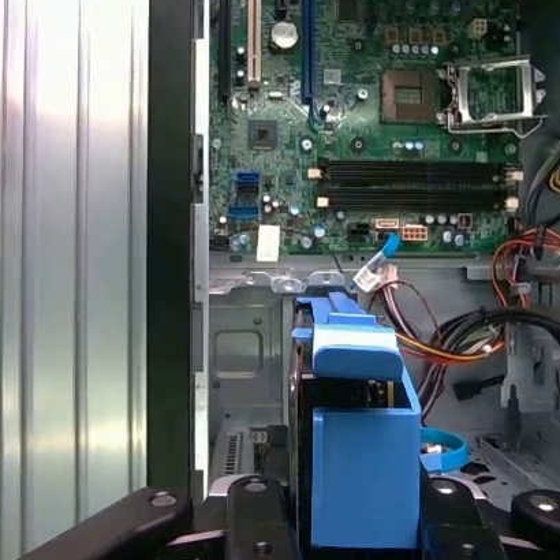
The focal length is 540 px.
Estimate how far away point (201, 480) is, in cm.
24.4
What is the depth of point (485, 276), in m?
0.416
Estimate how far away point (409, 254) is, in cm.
41.5
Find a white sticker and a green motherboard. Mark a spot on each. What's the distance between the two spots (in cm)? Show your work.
White sticker: pixel (271, 234), depth ≈ 34.4 cm
Green motherboard: pixel (331, 149), depth ≈ 40.6 cm
Difference in the image plane ≈ 7.7 cm
Depth difference = 40.6 - 34.4 = 6.2 cm
Total distance = √(difference in the image plane² + depth difference²) = √(7.7² + 6.2²) = 9.9 cm
